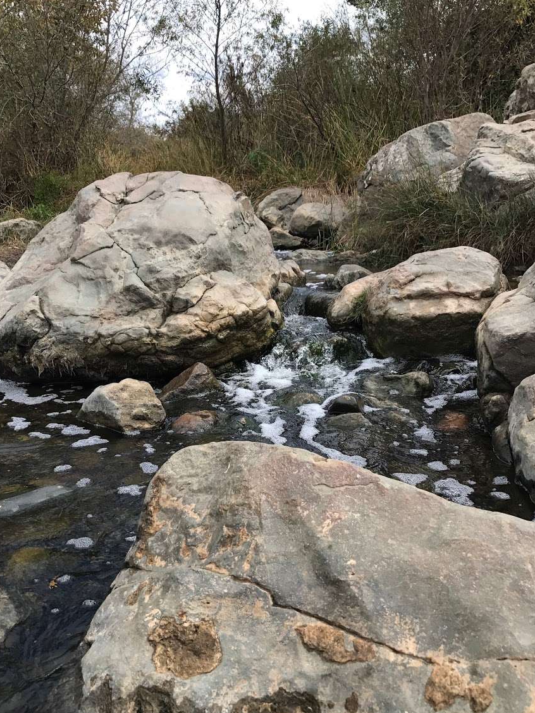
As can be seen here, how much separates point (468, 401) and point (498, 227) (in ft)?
8.87

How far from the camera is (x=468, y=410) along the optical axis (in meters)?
3.97

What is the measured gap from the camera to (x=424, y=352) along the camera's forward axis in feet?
15.7

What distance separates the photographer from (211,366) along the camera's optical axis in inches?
190

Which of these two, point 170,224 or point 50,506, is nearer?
point 50,506

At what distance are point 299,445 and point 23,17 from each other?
362 inches

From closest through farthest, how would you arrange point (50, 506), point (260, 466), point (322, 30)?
point (260, 466), point (50, 506), point (322, 30)

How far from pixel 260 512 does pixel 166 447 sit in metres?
1.71

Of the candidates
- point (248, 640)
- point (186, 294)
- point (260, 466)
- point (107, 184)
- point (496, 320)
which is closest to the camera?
point (248, 640)

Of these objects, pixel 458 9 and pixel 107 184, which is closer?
pixel 107 184

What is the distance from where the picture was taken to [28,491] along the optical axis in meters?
3.07

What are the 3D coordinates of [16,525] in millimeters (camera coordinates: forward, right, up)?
(2733, -1095, -736)

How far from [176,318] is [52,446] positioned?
140 centimetres

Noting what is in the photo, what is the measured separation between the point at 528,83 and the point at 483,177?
7.79 feet

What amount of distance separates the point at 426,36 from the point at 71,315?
7419 mm

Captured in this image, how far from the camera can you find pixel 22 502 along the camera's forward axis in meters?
2.94

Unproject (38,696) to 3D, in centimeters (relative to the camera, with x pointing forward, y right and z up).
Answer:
(179, -65, -96)

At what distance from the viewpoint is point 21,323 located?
4.60 metres

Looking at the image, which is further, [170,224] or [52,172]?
[52,172]

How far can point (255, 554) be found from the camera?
1.87m

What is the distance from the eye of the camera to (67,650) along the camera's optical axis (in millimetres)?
1983

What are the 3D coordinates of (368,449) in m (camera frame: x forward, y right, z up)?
(3.53, 0.56, -0.52)

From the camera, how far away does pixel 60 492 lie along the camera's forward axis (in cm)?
305
